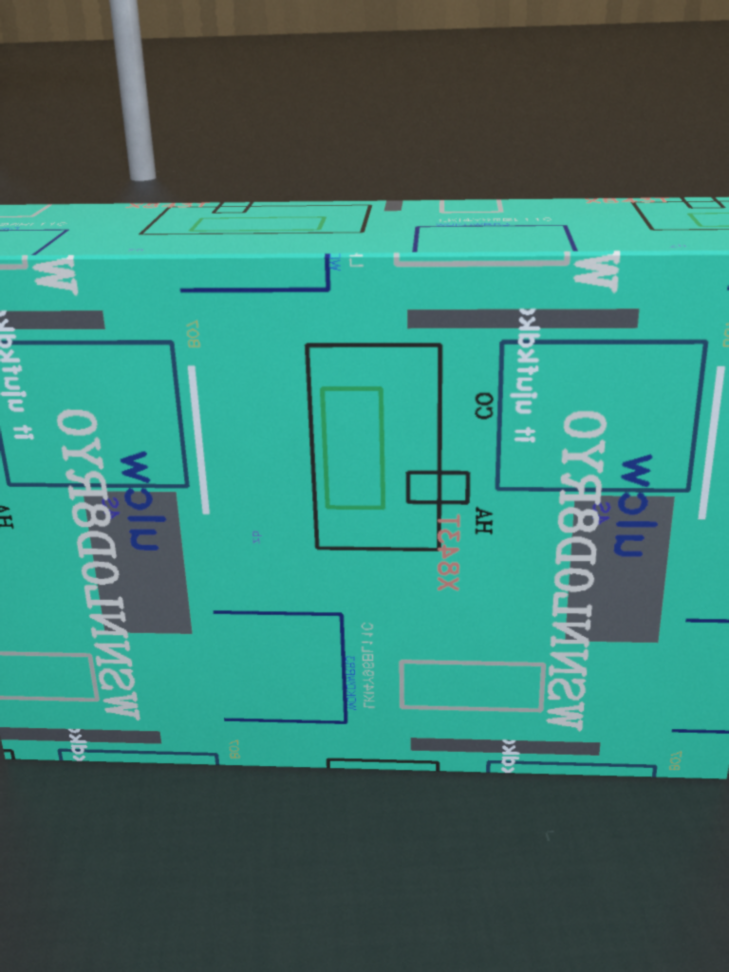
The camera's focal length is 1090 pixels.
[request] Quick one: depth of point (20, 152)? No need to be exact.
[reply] 138 centimeters
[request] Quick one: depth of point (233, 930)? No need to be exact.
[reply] 27 centimeters
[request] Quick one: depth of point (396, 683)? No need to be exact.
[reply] 31 centimeters
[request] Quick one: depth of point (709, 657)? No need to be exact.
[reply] 30 centimeters
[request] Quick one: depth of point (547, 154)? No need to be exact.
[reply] 127 centimeters
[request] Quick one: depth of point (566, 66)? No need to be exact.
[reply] 217 centimeters
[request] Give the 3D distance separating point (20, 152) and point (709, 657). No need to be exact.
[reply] 130 centimeters
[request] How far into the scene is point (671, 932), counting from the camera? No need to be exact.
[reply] 27 centimeters
